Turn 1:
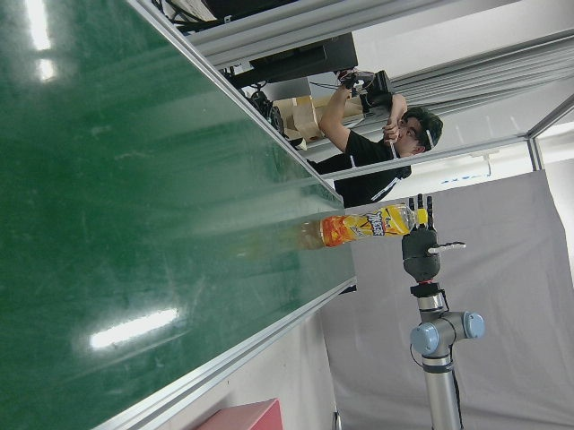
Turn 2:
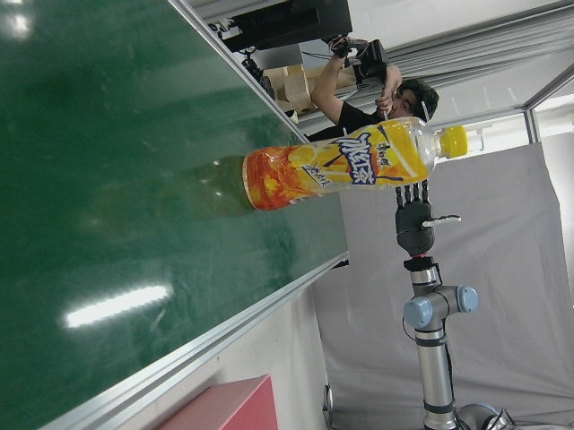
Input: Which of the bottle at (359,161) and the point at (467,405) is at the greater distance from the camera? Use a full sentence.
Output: In this photo, of the bottle at (359,161) and the point at (467,405), the more distant one is the point at (467,405).
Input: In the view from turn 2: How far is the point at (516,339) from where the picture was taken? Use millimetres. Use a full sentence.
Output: The estimated depth of the point at (516,339) from the camera is 1478 mm.
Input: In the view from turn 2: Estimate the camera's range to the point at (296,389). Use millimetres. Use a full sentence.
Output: The distance from the camera to the point at (296,389) comes out to 1192 mm.
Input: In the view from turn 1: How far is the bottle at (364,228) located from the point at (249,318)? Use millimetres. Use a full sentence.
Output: A string stretched from the bottle at (364,228) to the point at (249,318) would measure 614 mm.
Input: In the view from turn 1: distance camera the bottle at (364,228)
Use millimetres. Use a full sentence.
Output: The range from the camera to the bottle at (364,228) is 962 mm.
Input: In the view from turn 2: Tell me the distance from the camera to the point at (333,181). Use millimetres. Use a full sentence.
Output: The camera sees the point at (333,181) at a depth of 421 mm.
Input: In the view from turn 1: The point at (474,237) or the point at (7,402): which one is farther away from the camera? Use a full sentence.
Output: Comparing the point at (474,237) with the point at (7,402), the object at greater depth is the point at (474,237).
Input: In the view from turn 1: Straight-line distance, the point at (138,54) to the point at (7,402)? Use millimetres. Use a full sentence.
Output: Between the point at (138,54) and the point at (7,402), the distance is 221 mm.
